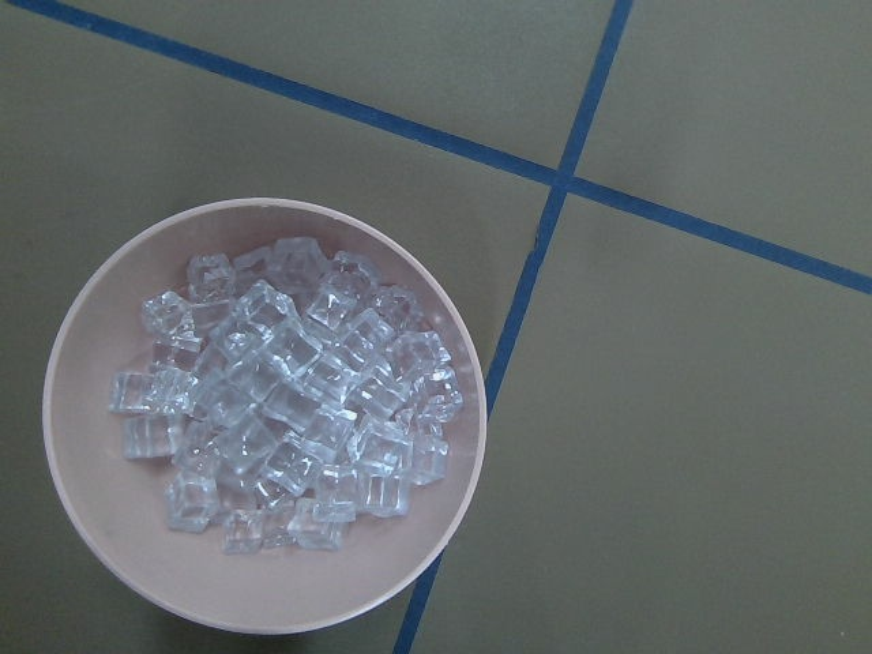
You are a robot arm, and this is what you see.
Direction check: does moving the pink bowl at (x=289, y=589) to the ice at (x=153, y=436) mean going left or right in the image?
left
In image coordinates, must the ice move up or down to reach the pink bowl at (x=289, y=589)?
down
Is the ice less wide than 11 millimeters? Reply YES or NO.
NO
